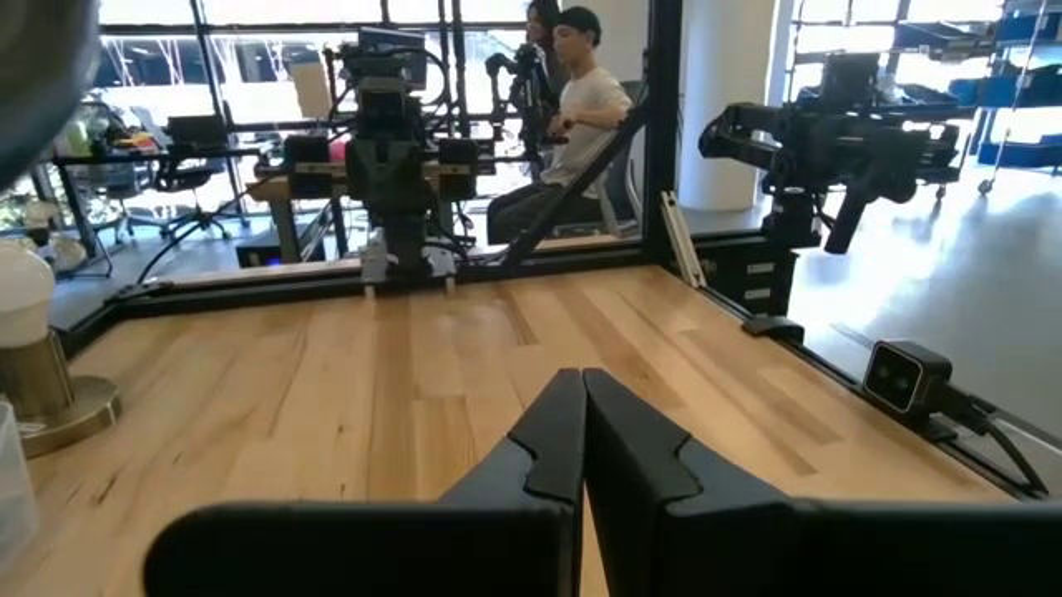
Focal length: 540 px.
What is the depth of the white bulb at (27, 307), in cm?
41.2
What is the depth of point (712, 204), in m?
4.145
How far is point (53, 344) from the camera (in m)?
0.426
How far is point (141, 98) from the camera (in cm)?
360.7
